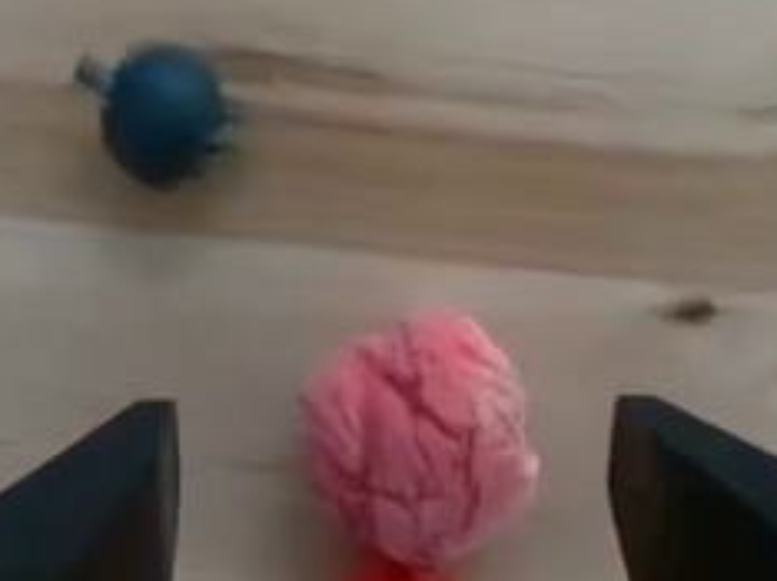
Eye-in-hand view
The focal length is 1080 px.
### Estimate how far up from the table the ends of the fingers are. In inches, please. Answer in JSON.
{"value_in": 1.0}

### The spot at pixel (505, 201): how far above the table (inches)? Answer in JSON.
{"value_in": 0.0}

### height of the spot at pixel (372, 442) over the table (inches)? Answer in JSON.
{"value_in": 0.8}

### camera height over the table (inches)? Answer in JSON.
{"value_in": 5.1}

